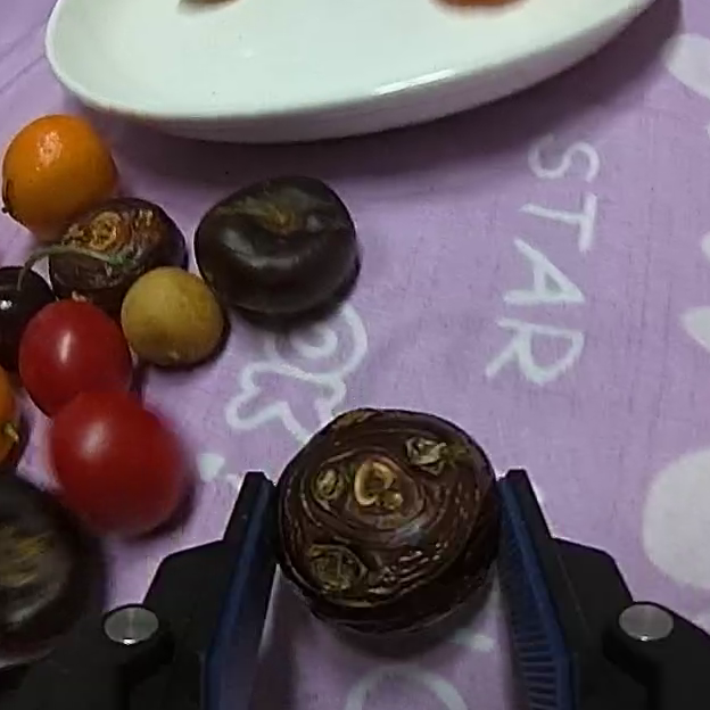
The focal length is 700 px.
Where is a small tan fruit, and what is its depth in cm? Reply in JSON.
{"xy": [172, 319], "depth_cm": 16.0}
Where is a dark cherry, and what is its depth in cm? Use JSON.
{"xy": [9, 310], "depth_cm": 16.7}
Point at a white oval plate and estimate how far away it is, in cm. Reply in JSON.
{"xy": [354, 60], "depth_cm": 23.1}
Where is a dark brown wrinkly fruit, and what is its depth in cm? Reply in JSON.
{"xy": [388, 535], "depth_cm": 10.4}
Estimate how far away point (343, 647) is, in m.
0.125
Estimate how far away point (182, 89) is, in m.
0.238
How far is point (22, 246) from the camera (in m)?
0.213
